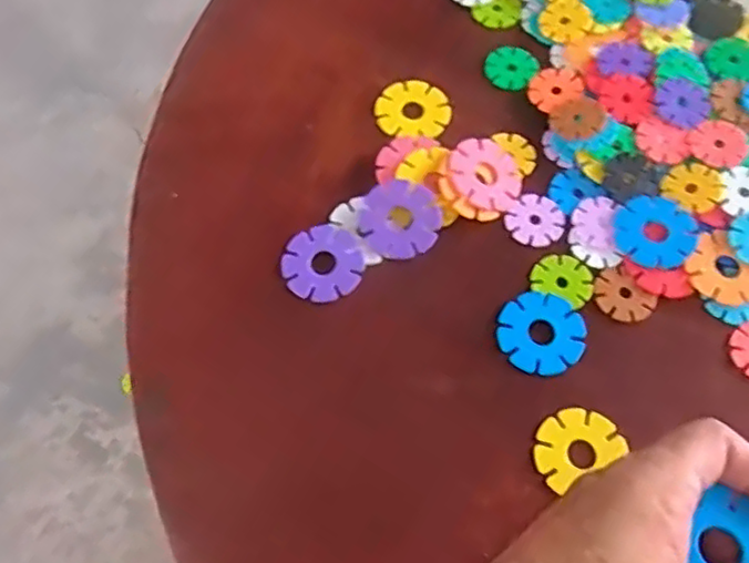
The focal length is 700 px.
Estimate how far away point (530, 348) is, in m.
0.358
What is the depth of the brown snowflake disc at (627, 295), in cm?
36.8
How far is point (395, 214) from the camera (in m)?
0.380
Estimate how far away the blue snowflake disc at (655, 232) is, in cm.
38.3
